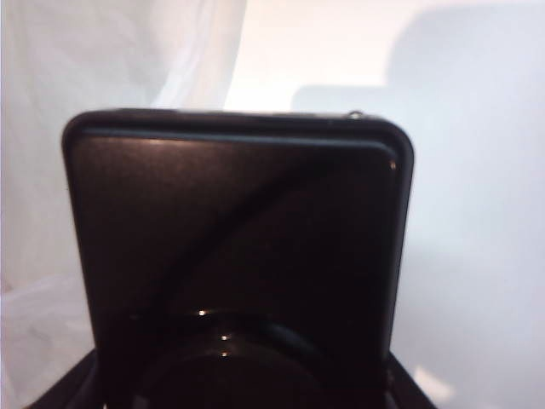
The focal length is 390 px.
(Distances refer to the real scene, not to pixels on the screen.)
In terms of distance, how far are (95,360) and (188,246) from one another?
0.04 m

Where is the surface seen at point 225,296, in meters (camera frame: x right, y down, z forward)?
(-0.011, 0.019, 0.080)

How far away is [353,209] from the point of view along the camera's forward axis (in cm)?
7.3

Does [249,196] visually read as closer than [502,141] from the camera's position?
Yes

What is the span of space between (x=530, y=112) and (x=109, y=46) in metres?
0.20

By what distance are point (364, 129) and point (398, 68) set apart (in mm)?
98

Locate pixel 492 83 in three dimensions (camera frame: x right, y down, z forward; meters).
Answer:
(0.077, -0.043, 0.140)

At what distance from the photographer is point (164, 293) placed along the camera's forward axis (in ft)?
0.27

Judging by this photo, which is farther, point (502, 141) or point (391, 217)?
point (502, 141)

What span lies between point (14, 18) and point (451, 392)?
30.1 cm

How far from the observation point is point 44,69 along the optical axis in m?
0.23

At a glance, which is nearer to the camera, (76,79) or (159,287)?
(159,287)

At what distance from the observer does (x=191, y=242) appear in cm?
7.8

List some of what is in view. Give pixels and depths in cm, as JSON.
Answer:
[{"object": "power bank", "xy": [238, 239], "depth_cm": 7.7}]

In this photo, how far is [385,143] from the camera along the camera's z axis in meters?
0.07

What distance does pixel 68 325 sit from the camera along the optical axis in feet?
0.84

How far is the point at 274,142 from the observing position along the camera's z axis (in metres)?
0.07

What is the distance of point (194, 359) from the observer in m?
0.08
